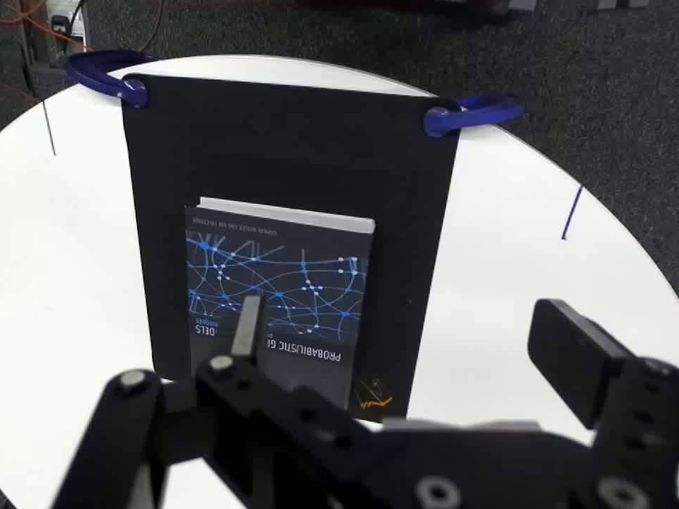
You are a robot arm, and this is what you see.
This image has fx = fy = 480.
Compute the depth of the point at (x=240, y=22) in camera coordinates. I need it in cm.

117.4

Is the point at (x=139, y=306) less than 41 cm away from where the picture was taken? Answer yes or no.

no

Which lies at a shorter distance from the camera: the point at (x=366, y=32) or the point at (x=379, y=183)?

point at (x=379, y=183)

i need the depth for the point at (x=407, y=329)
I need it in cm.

59.3

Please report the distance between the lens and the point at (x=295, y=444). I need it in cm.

8.5

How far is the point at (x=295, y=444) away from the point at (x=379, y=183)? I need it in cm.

45.3

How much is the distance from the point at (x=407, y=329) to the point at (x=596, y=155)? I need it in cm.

81.7

